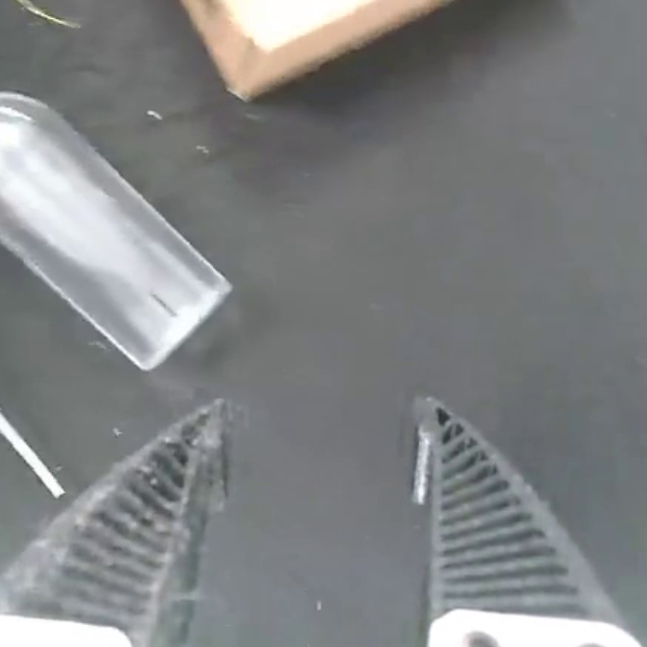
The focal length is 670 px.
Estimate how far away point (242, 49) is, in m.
0.217
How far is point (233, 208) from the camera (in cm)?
25.2
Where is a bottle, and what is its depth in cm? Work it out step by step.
Location: (73, 212)
Edge pixels: (9, 250), (100, 154)
Size in pixels = √((100 − 9)² + (250 − 154)²) = 132 px
Physical size ≈ 4.6 cm
Distance from the camera = focal length × physical size / size in pixels = 670 × 4.6 / 132 = 23.3 cm
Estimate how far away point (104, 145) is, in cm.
24.2
